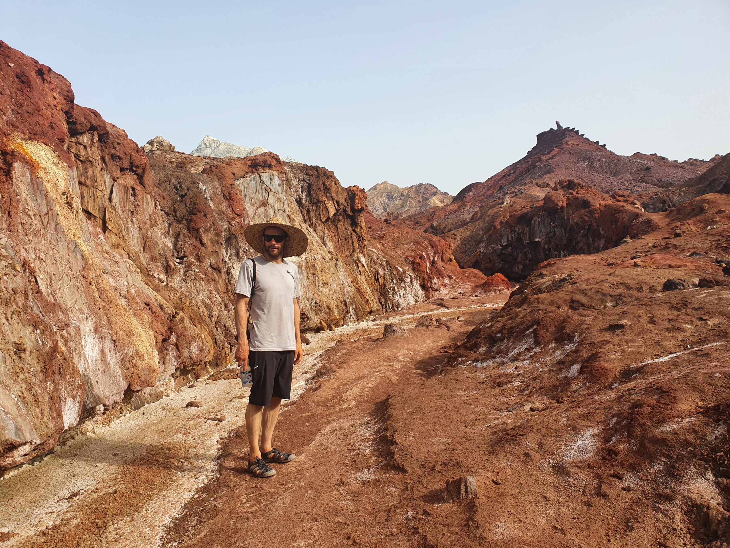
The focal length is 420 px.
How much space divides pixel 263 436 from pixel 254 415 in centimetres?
46

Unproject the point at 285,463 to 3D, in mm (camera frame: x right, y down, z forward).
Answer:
(-961, 2292, 5098)

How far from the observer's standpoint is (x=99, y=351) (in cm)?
771

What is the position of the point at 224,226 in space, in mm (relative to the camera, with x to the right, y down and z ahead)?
(-6159, -2086, 18516)

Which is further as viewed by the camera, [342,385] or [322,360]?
[322,360]

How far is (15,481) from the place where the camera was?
16.5 ft

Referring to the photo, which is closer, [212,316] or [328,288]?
[212,316]

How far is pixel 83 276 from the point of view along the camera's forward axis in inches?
329

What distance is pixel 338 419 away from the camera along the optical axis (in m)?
6.72

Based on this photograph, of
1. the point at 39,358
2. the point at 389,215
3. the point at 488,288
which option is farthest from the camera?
the point at 389,215

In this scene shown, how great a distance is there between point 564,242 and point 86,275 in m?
41.7

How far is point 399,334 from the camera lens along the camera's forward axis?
14211mm

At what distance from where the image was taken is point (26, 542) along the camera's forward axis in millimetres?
3891

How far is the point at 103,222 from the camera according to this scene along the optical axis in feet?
38.6

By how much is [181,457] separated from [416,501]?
3.70 m

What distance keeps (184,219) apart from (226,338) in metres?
5.52

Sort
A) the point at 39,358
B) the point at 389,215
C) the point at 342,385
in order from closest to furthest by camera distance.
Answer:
1. the point at 39,358
2. the point at 342,385
3. the point at 389,215

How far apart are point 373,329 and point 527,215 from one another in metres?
32.6

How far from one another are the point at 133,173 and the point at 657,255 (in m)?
21.0

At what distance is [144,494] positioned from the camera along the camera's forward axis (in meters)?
4.72

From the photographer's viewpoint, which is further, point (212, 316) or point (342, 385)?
point (212, 316)

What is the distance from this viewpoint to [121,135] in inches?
567

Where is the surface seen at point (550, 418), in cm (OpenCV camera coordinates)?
(203, 157, 460)
